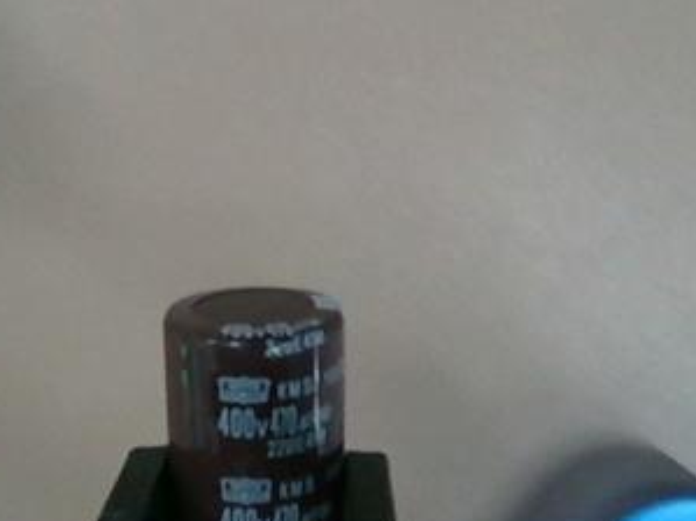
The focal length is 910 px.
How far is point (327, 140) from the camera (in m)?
0.29
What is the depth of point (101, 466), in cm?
30.5
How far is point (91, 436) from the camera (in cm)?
30.2
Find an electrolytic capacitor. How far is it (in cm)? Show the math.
Position in the image: (254, 445)
Opposite edges: (168, 450), (343, 450)
Size in pixels = 343 - 168 = 175 px
Real size ≈ 2.8 cm
Depth = focal length * real size / size in pixels = 910 * 2.8 / 175 = 14.6 cm
